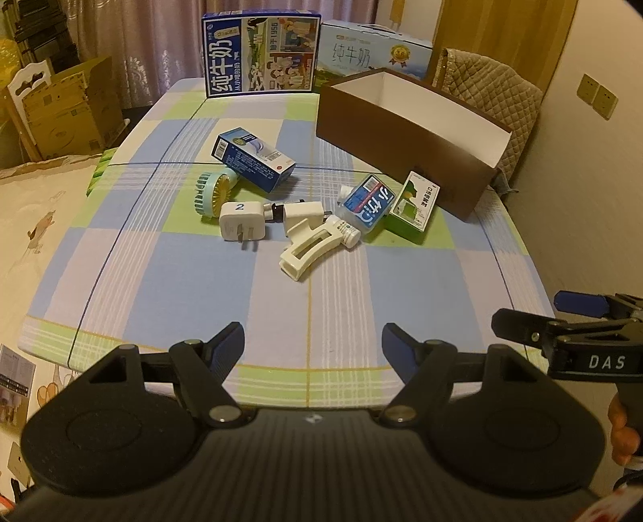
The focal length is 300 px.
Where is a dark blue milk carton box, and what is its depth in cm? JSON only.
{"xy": [240, 149], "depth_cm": 41.3}
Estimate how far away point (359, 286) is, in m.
0.368
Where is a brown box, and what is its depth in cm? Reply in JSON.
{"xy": [387, 118], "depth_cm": 44.4}
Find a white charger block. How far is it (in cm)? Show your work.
Pixel: (242, 221)
Endpoints: (219, 221), (265, 221)
Apparent size = 265 − 219 = 46 px
Real size ≈ 5.9 cm
Distance from the camera = focal length × real size ÷ apparent size = 300 × 5.9 ÷ 46 = 38.5 cm
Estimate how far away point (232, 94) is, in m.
0.670
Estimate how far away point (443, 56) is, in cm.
67.5
